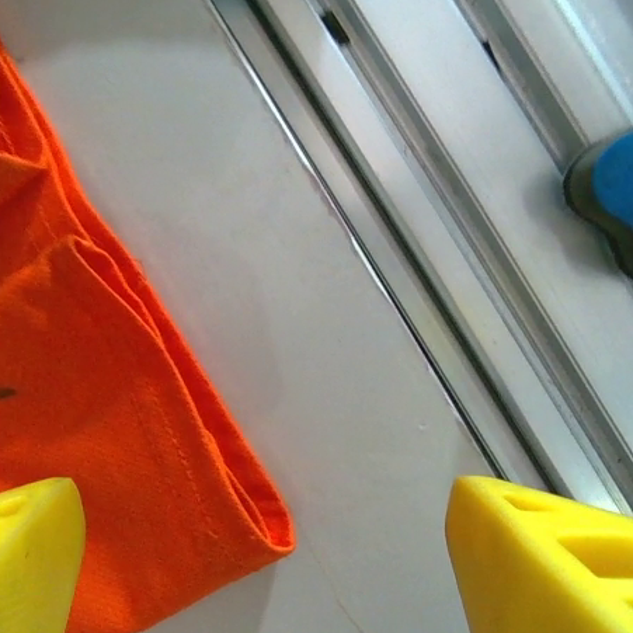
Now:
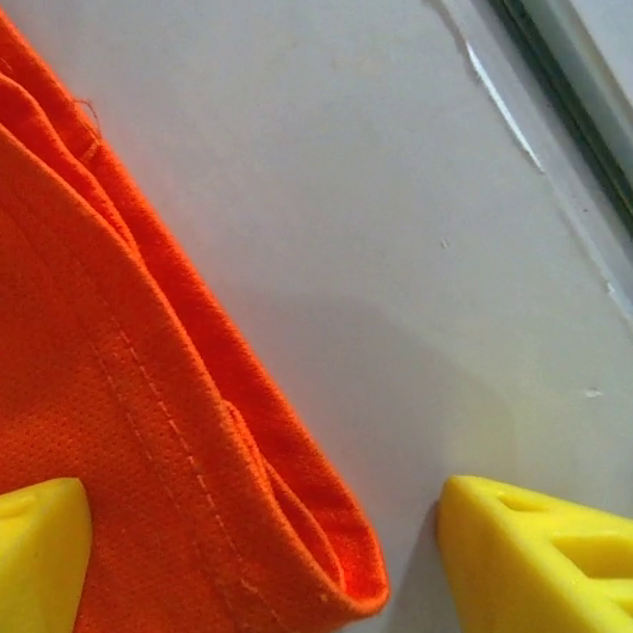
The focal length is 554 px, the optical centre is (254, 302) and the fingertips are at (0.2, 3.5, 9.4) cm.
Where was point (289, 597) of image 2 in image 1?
[238, 542]
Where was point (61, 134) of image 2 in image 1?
[125, 277]
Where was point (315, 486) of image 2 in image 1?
[255, 485]
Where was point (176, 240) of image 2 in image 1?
[183, 336]
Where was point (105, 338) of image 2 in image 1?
[141, 391]
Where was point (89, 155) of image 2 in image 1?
[138, 288]
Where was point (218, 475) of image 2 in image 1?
[201, 469]
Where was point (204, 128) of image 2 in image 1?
[205, 274]
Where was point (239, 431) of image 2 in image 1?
[213, 448]
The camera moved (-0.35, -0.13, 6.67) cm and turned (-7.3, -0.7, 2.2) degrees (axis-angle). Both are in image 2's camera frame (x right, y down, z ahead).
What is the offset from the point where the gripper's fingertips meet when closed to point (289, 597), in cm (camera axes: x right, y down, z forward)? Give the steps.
Match in image 1: (238, 542)
Lens distortion: small
Without the rotation = (238, 542) rotated by (7.3, 0.7, -2.2) degrees = (253, 462)
Shift in y = 462 - 597 = -135 px
Pixels from centre = 462 - 302 = 160 px
Depth = (focal length * move down - pixels from centre * move ahead) / shift = (554 * (-0.13) - 160 * 6.67) / (-135) = (-72.02 - 1067.2) / (-135) = -1139.22 / (-135) = 8.4 cm
Right of the camera = (x - centre x) * depth / focal length = (289 - 254) * 8.4 / 554 = 0.5 cm
Down from the camera = (y - centre y) * depth / focal length = (597 - 302) * 8.4 / 554 = 4.5 cm
From the fingertips = (right, down, depth) - fingertips = (0.5, 4.5, 8.4) - (0.2, 3.5, 9.4) = (0.3, 1.0, -1.0) cm
Is that point where the fingertips would close? yes
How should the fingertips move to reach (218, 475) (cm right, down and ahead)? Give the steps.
Match in image 1: (201, 469)
Lens distortion: small
Without the rotation = (201, 469) rotated by (7.3, 0.7, -2.2) degrees = (214, 396)
Shift in y = 396 - 475 = -79 px
Pixels from centre = 396 - 302 = 94 px
Depth = (focal length * move down - pixels from centre * move ahead) / shift = (554 * (-0.13) - 94 * 6.67) / (-79) = (-72.02 - 626.98) / (-79) = -699 / (-79) = 8.8 cm
Right of the camera = (x - centre x) * depth / focal length = (218 - 254) * 8.8 / 554 = -0.6 cm
Down from the camera = (y - centre y) * depth / focal length = (475 - 302) * 8.8 / 554 = 2.7 cm
From the fingertips = (right, down, depth) - fingertips = (-0.6, 2.7, 8.8) - (0.2, 3.5, 9.4) = (-0.8, -0.8, -0.6) cm
Is that point where the fingertips would close? yes
